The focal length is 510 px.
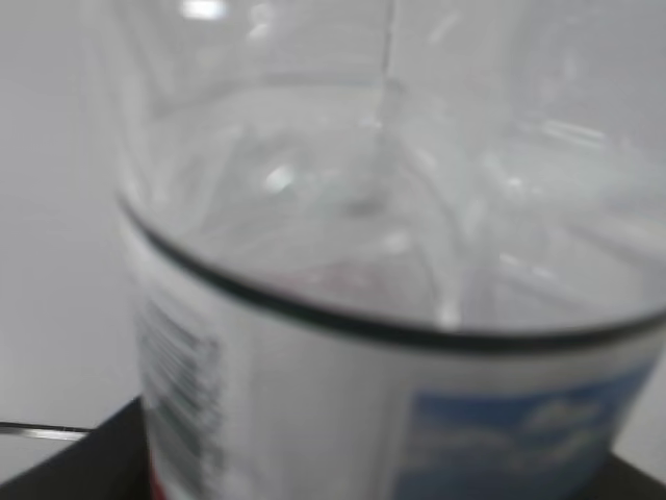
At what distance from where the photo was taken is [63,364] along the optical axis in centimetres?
29.9

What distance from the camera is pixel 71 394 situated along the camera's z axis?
0.304 meters

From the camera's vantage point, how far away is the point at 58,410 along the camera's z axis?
307mm
